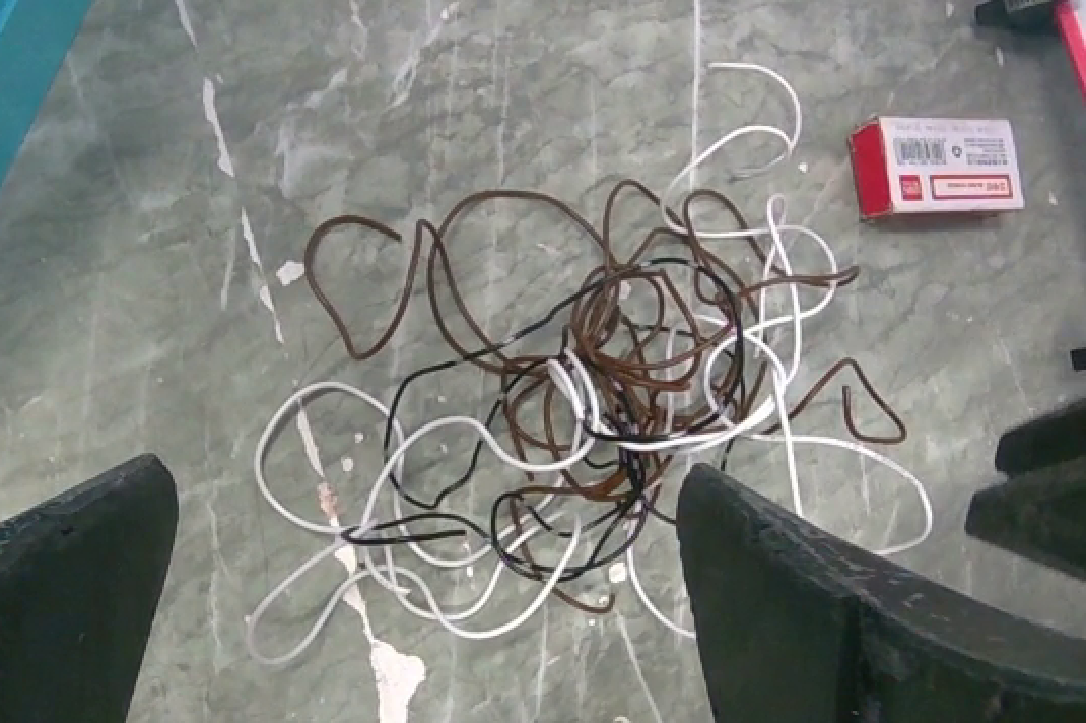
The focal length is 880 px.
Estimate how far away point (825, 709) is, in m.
0.089
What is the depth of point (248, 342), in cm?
25.8
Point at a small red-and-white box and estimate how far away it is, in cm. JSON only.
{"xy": [934, 163], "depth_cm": 33.6}
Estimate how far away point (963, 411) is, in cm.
34.4
